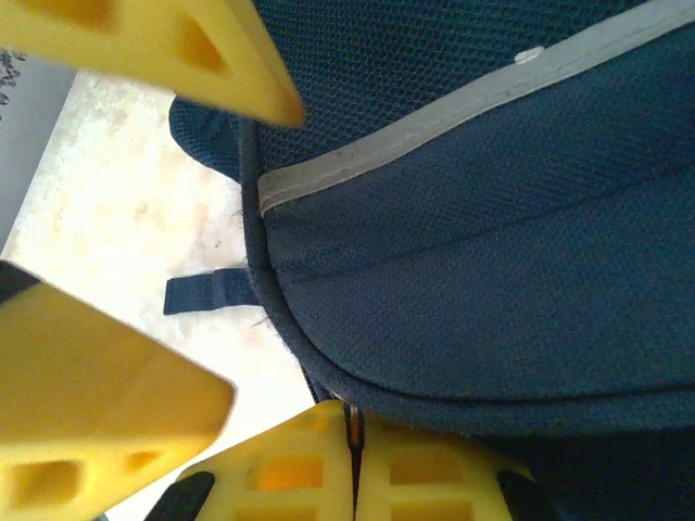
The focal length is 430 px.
**Question:** Give the depth of the surface at (469,472) relative to the camera. (in centimeters) No need to be exact. Tell me briefly.
**Answer:** Approximately 6cm.

**Question:** Need the farther of the surface at (273,391) and the surface at (342,62) from the camera. Tell me briefly.
**Answer:** The surface at (273,391) is further away.

**Question:** Report the depth value at the surface at (584,125). (in centimeters) No need to be exact. Tell me briefly.
**Answer:** Approximately 7cm.

**Question:** Tell me the distance from the camera to the surface at (158,424). (in centimeters) No need to be exact. Tell me briefly.
**Answer:** I'd say 8cm.

**Question:** Please tell me the depth of the surface at (633,119) as seen from the camera. (in centimeters) No need to be exact. Tell me briefly.
**Answer:** I'd say 6cm.

**Question:** Judge whether the surface at (366,388) lies more than 4.7cm away from the camera.
**Answer:** Yes.

